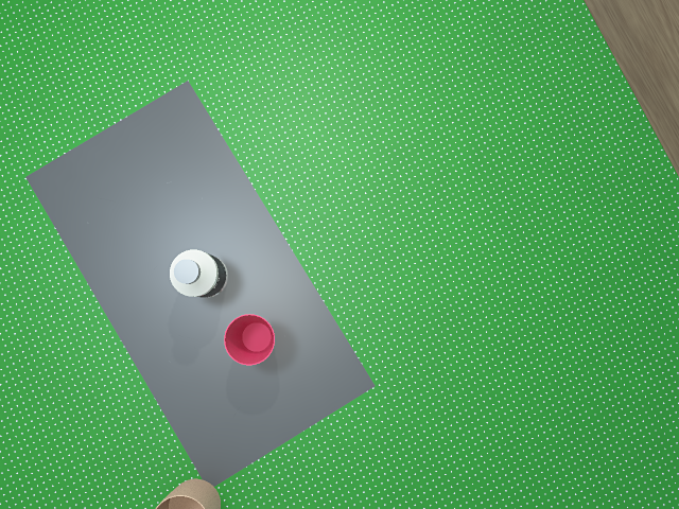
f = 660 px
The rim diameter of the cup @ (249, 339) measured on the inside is 62 millimeters.
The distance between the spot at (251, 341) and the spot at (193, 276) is 157 millimeters.
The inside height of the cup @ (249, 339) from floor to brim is 71 millimeters.
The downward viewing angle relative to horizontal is 85°.
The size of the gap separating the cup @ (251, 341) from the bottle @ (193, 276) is 48 millimeters.
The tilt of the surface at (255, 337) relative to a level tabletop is 0°.
